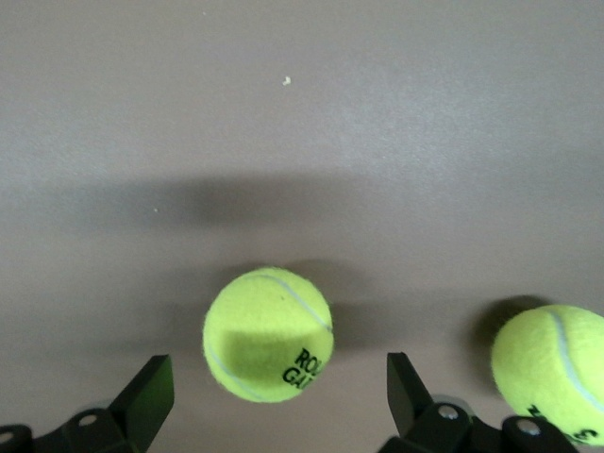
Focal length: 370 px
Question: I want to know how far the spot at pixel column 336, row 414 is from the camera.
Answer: Approx. 0.231m.

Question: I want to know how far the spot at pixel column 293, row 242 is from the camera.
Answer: Approx. 0.214m.

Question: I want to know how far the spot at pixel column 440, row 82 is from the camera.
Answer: Approx. 0.196m.

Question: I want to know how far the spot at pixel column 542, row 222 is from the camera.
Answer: Approx. 0.206m.

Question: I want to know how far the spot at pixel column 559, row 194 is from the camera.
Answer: Approx. 0.203m.

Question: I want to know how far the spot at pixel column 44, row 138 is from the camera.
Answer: Approx. 0.211m.

